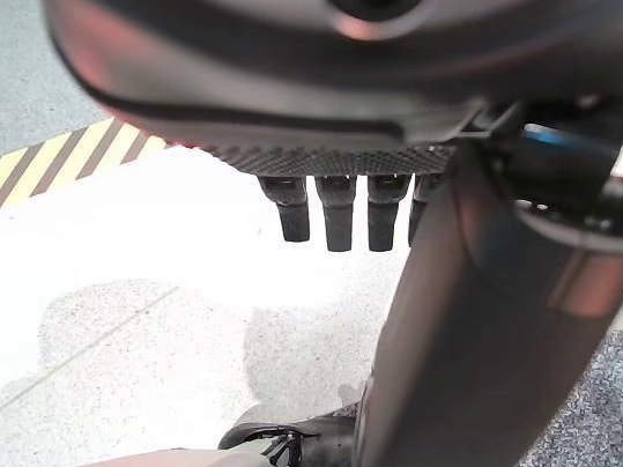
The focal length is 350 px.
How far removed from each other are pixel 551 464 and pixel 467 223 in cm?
45.7

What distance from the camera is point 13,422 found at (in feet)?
1.406

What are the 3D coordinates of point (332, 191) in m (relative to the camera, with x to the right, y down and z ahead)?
(0.009, -0.017, 0.143)

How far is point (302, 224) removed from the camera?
16.6cm

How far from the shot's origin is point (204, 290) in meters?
0.472

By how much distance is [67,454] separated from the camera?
16.20 inches

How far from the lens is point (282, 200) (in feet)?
0.490

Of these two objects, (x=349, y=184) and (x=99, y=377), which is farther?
(x=99, y=377)

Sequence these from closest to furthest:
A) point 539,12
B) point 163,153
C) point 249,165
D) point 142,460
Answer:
point 539,12 → point 249,165 → point 142,460 → point 163,153

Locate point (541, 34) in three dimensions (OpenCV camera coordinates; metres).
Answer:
(0.029, -0.025, 0.044)

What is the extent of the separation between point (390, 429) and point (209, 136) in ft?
0.196

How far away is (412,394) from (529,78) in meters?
0.049

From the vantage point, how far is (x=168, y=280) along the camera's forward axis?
482mm

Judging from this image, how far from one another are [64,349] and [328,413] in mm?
333

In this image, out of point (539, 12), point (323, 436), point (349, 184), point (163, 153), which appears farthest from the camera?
point (163, 153)

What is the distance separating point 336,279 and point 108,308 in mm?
293

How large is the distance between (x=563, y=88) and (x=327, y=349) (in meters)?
0.412

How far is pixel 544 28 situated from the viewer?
44mm

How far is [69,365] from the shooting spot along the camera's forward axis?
44.9 centimetres

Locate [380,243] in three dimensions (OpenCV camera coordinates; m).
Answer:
(0.037, 0.005, 0.183)

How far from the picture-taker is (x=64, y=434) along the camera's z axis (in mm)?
420

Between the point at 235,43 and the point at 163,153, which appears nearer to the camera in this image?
the point at 235,43

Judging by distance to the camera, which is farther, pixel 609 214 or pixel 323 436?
pixel 323 436
